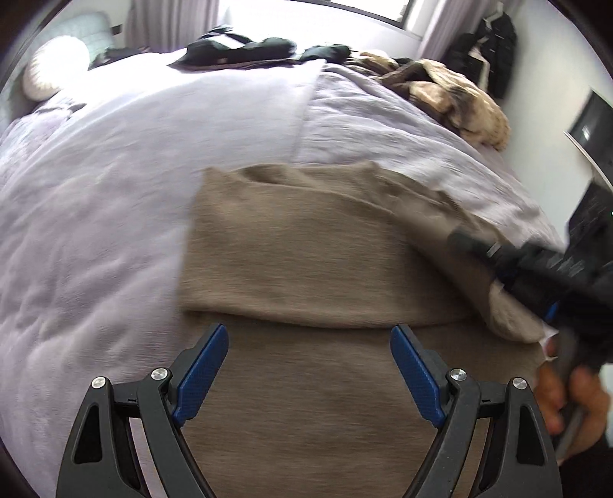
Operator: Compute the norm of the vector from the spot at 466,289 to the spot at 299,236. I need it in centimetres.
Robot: 15.5 centimeters.
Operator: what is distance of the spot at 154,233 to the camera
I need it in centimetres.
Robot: 18.2 centimeters.
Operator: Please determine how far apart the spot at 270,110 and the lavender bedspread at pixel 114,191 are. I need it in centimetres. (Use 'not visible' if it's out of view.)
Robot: 27.4 centimeters.
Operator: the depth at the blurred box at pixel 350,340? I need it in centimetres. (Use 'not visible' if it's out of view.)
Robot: not visible
